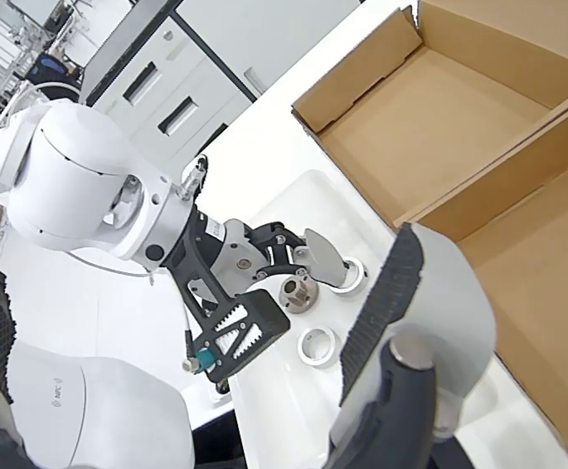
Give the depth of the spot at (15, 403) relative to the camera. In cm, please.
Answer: 38.4 centimeters.
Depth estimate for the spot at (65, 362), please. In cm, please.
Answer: 48.8 centimeters.
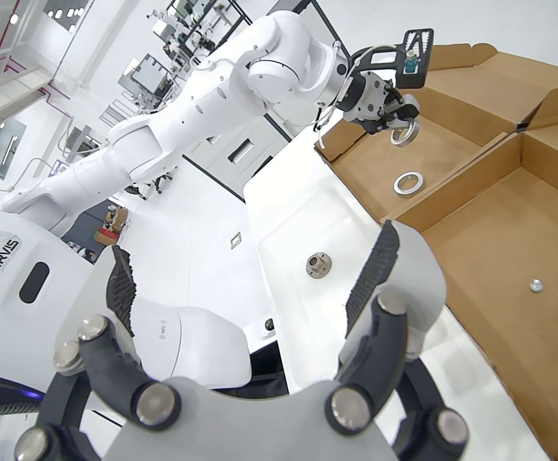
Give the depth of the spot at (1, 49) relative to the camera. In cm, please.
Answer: 390.7 centimeters.
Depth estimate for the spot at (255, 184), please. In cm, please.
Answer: 93.2 centimeters.
